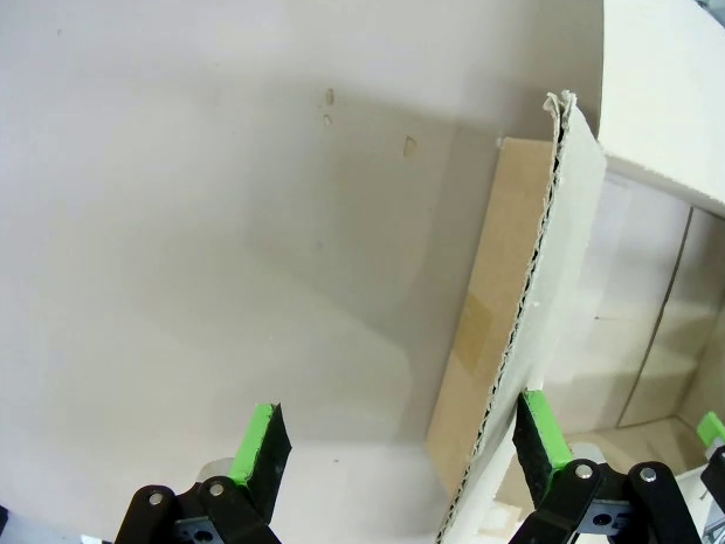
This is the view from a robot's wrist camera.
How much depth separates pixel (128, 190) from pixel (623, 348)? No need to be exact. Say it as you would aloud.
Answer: eleven centimetres
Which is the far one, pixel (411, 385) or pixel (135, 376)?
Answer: pixel (411, 385)
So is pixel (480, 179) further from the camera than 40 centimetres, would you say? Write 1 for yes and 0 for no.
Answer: 0
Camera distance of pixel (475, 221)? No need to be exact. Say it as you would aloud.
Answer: twenty-eight centimetres
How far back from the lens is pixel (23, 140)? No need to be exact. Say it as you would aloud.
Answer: twenty-one centimetres
